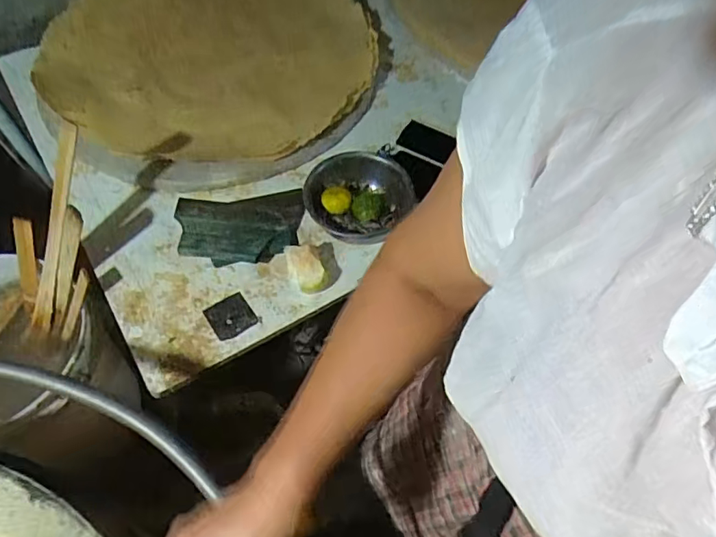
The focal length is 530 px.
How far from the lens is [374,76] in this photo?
1016 mm

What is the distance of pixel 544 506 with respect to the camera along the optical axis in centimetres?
26.9

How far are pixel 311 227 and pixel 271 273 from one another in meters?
0.103

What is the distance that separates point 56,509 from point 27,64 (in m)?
0.884

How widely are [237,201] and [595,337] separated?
74.1 centimetres

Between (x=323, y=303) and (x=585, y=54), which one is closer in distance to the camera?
(x=585, y=54)

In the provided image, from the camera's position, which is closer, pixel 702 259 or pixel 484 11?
pixel 702 259

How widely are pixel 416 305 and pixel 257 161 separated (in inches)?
22.39

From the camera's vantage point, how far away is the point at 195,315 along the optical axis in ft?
2.509

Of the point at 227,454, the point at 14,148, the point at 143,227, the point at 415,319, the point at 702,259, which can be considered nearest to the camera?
the point at 702,259

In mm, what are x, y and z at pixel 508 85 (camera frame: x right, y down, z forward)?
(68, -83, 240)

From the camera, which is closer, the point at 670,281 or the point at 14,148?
the point at 670,281

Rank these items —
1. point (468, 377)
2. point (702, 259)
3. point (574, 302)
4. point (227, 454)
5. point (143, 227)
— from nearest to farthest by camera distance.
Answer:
point (702, 259), point (574, 302), point (468, 377), point (143, 227), point (227, 454)

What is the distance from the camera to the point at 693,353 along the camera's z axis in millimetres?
179

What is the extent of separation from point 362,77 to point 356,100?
45.0cm

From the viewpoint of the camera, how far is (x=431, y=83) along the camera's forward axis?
3.353 feet

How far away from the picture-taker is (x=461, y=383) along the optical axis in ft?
1.162

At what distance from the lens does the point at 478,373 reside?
0.336m

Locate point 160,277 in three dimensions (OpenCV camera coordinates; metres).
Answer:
(-0.299, 0.013, 0.801)

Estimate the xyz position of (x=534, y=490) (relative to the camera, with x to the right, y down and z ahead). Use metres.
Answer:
(0.091, 0.115, 0.273)

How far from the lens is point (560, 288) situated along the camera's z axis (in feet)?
0.810

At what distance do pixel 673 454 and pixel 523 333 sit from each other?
0.086m

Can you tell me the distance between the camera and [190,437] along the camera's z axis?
43.95 inches
